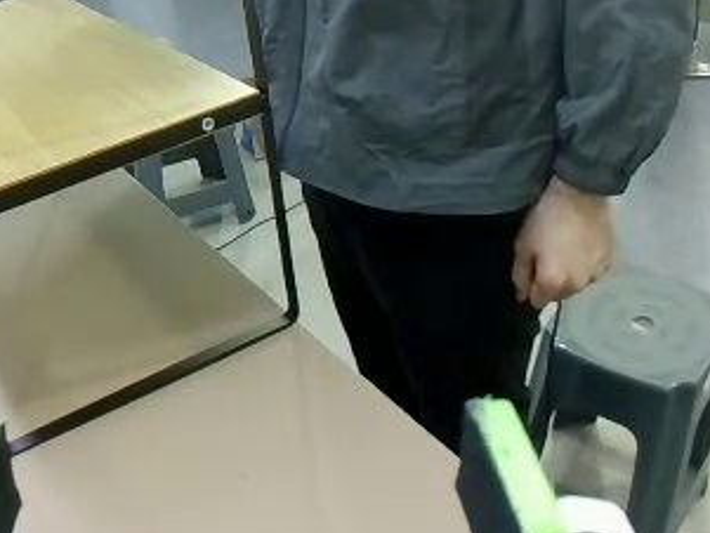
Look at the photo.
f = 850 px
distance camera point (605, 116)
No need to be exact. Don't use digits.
fifty-four centimetres
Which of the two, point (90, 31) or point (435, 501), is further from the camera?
point (90, 31)
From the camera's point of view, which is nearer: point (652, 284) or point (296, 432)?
point (296, 432)
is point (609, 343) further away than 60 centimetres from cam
yes
